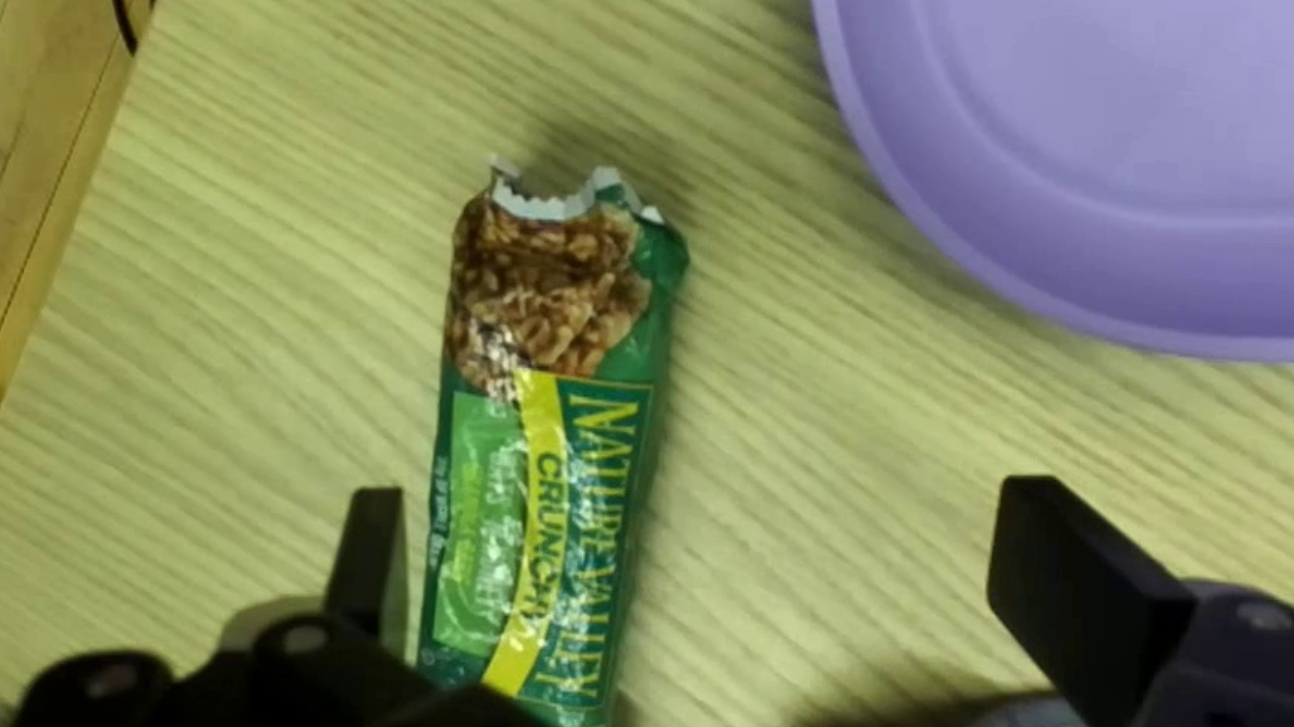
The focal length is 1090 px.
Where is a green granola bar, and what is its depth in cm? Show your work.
Location: (567, 262)
Edges: (439, 433), (651, 468)
Size in pixels = √((651 - 439)² + (468 - 433)²) = 215 px
True size ≈ 3.9 cm
Depth = focal length · true size / size in pixels = 1090 · 3.9 / 215 = 19.8 cm
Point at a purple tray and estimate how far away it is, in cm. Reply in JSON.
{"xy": [1133, 50], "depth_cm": 17.5}
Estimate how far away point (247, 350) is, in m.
0.23
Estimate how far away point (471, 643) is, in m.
0.21
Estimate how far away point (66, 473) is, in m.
0.26
